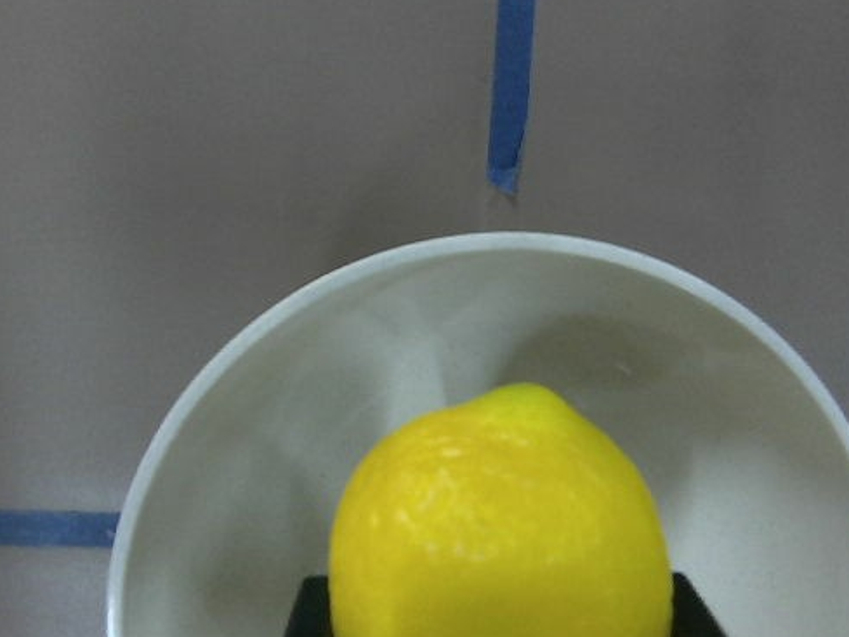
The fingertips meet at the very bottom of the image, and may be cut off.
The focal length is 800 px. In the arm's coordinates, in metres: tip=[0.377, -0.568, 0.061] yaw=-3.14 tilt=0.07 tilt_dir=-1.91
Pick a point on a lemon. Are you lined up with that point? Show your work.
Lemon: at (500, 575)
Where the gripper would land: (493, 620)
Gap right in the image ≈ 0.000 m
Gap up in the image ≈ 0.016 m
Image right, in the arm's axes = (cos(yaw), sin(yaw)) = (cos(-3.14), sin(-3.14)) = (-1.000, -0.002)
Image up, in the arm's axes = (-sin(yaw), cos(yaw)) = (0.002, -1.000)
Move = gap right × image right + gap up × image up = 0.000 × (-1.000, -0.002) + 0.016 × (0.002, -1.000) = (0.000, -0.016) m
New position = tip + move = (0.377, -0.568) + (0.000, -0.016) = (0.377, -0.584) m
Length of the move = √(0.000² + (-0.016)²) = 0.016 m
Lined up (within 0.02 m)? 0.016 < 0.02, so yes
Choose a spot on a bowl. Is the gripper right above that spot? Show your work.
Bowl: at (747, 453)
Where the gripper would land: (493, 620)
Gap right in the image ≈ 0.061 m
Gap up in the image ≈ 0.028 m
Image right, in the arm's axes = (cos(yaw), sin(yaw)) = (cos(-3.14), sin(-3.14)) = (-1.000, -0.002)
Image up, in the arm's axes = (-sin(yaw), cos(yaw)) = (0.002, -1.000)
Move = gap right × image right + gap up × image up = 0.061 × (-1.000, -0.002) + 0.028 × (0.002, -1.000) = (-0.061, -0.028) m
New position = tip + move = (0.377, -0.568) + (-0.061, -0.028) = (0.316, -0.596) m
Length of the move = √((-0.061)² + (-0.028)²) = 0.067 m
Lined up (within 0.02 m)? 0.067 ≥ 0.02, so no
